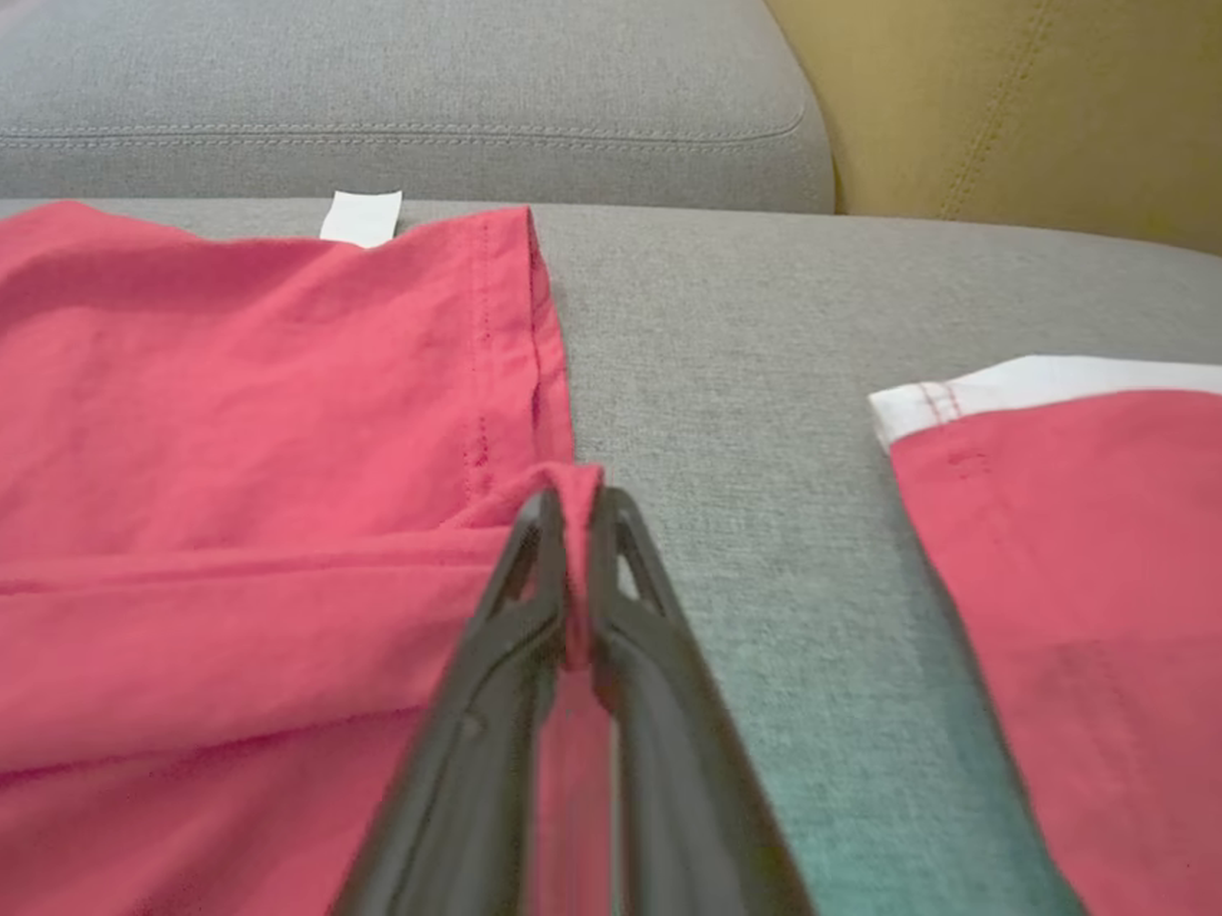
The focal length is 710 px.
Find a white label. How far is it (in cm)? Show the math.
Position in the image: (364, 217)
Edges: (325, 219), (398, 219)
Span in pixels = 398 − 325 = 73 px
Real span ≈ 2.6 cm
Depth = focal length × real span ÷ span in pixels = 710 × 2.6 ÷ 73 = 25.3 cm
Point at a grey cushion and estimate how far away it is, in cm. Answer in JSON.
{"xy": [767, 343], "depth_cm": 20.8}
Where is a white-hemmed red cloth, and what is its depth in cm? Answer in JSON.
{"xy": [1199, 599], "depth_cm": 11.2}
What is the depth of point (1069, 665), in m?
0.11
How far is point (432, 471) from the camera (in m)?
0.16
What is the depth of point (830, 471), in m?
0.17
